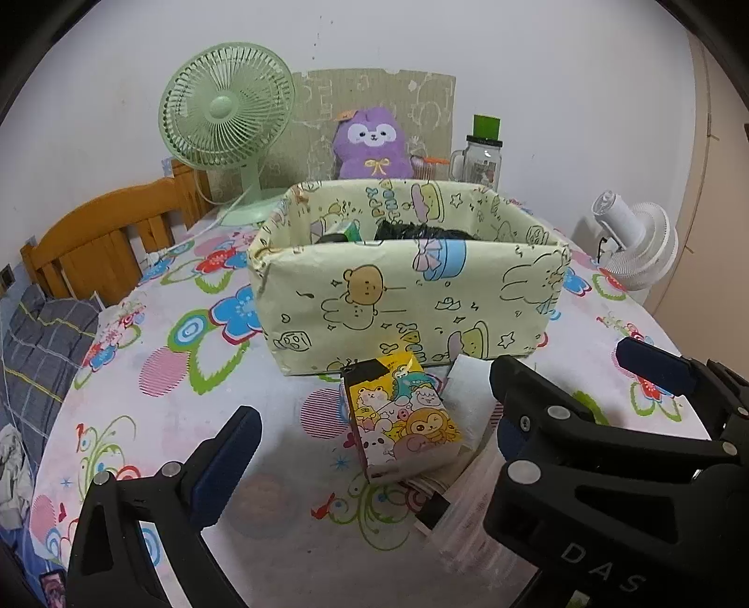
| the yellow cartoon-printed tissue pack near <402, 416> physical width | 4.9 cm. |
| closest to lens, the purple plush toy near <371, 145> or the storage box near <407, 290> | The storage box. |
| the yellow cartoon-printed tissue pack near <402, 416> distance from viewpoint | 14.2 cm. |
| the green desk fan near <224, 112> camera range | 27.2 cm. |
